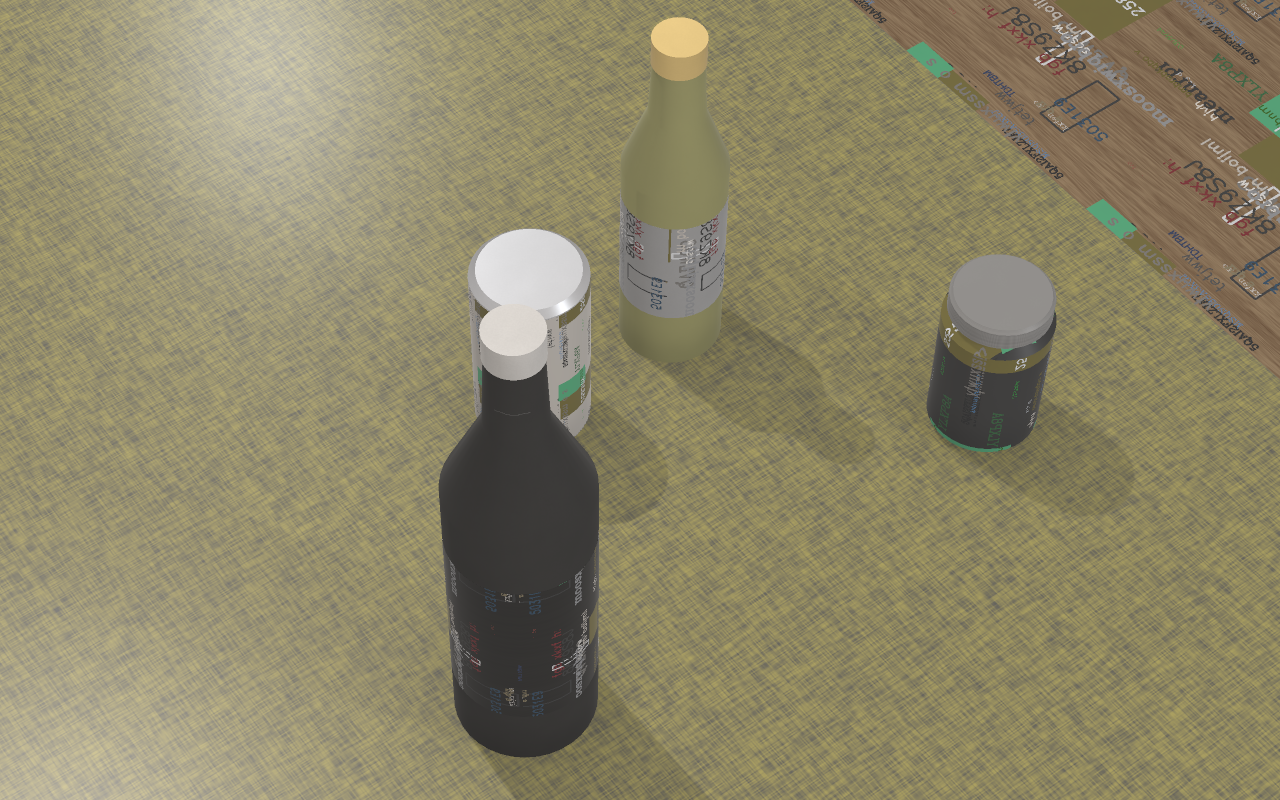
* **the bottle at (521, 554) real width:** 0.07 metres
* **the bottle at (521, 554) depth (from camera):** 1.26 metres
* **the jar at (992, 353) real width:** 0.06 metres
* **the jar at (992, 353) tip-to-tip length:** 0.12 metres
* **the jar at (992, 353) depth estimate:** 1.46 metres
